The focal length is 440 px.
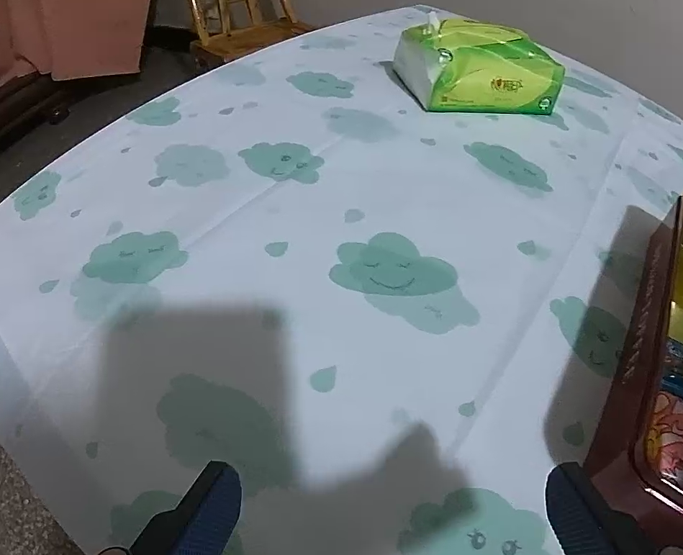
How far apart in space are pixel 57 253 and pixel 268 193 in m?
0.146

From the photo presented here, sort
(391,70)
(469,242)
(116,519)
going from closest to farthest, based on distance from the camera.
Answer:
(116,519)
(469,242)
(391,70)

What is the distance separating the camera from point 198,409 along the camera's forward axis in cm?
18.5

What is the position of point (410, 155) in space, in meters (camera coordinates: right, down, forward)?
(0.048, -0.090, 0.313)

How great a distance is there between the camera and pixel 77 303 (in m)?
0.223

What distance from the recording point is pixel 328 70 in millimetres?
410

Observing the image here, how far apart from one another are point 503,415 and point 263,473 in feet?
0.362

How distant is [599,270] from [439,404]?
0.148 meters

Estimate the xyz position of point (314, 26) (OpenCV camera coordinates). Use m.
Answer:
(-0.125, -0.953, 1.483)

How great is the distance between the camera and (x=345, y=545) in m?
0.148

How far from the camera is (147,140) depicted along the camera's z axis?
0.329m

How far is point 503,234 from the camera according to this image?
26.3 cm

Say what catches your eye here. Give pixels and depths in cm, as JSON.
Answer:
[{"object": "tablecloth", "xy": [324, 205], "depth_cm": 27.3}]

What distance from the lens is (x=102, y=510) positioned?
0.498 feet

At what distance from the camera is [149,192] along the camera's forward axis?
0.284m

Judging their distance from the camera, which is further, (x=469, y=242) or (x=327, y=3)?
(x=327, y=3)

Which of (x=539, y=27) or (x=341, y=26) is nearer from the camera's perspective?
(x=341, y=26)

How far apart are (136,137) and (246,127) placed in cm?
9.6
